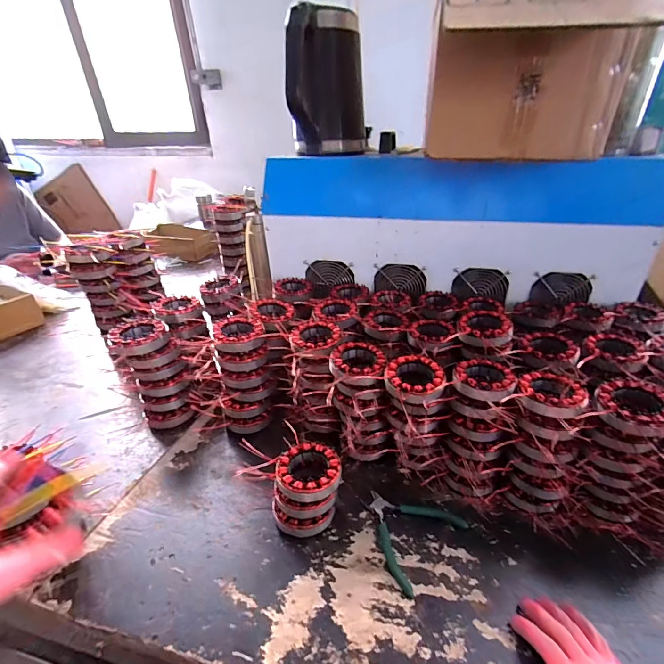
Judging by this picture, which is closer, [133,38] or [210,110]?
[133,38]

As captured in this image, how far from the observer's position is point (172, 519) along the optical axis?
20.41 inches

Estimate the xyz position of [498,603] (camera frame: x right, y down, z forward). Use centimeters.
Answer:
(20.1, 32.6, 39.0)

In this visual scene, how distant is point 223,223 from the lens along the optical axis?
1.18m

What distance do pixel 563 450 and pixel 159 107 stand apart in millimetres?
2361

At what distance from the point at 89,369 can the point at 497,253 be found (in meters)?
1.08

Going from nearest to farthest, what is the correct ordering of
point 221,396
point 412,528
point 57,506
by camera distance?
point 57,506
point 412,528
point 221,396

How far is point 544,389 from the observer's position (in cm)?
49.4

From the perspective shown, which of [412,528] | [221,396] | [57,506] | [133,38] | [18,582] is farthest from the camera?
[133,38]

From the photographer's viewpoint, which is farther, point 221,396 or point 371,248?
point 371,248

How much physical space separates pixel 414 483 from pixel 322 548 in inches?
6.94

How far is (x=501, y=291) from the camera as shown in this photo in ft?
2.44

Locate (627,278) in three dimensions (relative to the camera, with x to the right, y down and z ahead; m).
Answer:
(0.601, -0.105, 0.696)

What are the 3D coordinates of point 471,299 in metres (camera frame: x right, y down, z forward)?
(0.296, -0.065, 0.743)

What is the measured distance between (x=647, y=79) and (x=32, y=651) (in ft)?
5.14

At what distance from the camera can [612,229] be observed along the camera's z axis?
2.313ft

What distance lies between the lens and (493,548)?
451mm

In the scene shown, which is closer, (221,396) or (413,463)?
(413,463)

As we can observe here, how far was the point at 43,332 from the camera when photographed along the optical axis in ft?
3.46

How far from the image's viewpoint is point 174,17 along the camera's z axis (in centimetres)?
187.9

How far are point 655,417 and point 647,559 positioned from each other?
19.8 centimetres

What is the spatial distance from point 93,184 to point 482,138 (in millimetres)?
2571

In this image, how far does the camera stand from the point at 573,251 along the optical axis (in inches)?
32.21
